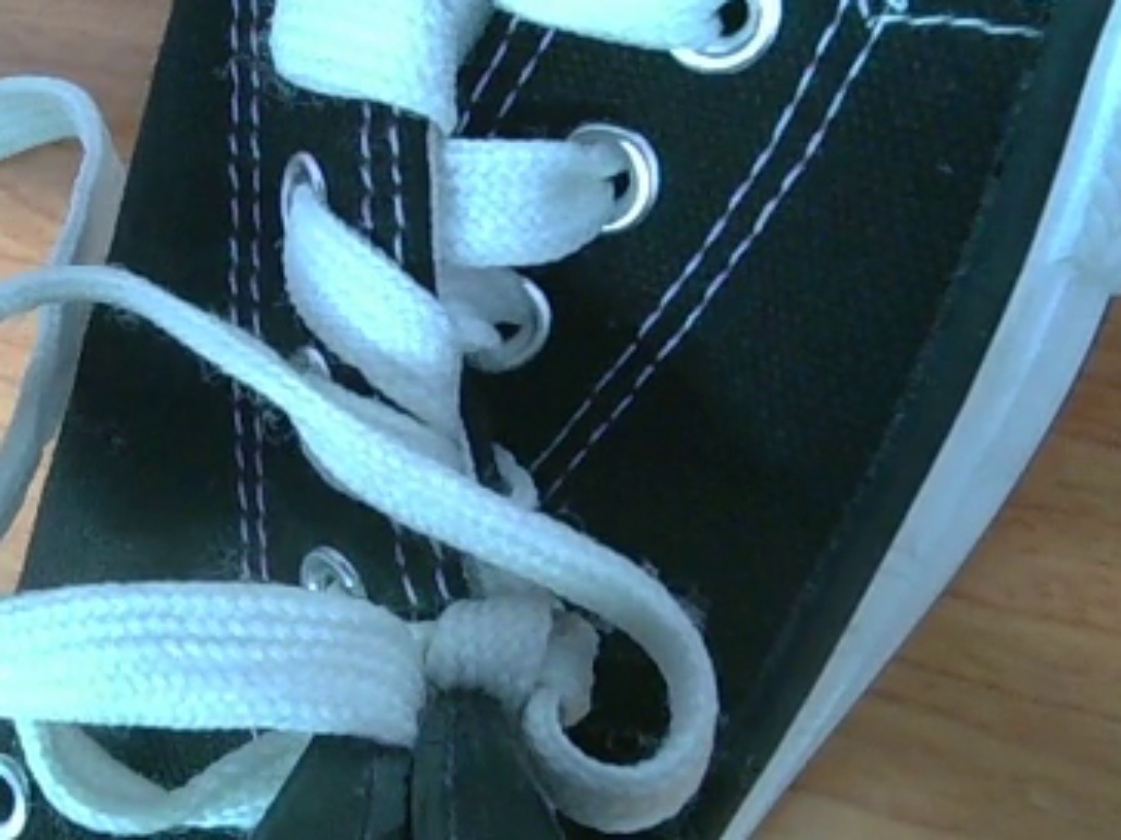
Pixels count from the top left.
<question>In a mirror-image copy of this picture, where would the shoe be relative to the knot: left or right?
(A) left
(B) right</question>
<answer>A</answer>
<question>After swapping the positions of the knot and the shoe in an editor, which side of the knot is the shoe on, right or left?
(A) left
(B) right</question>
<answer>A</answer>
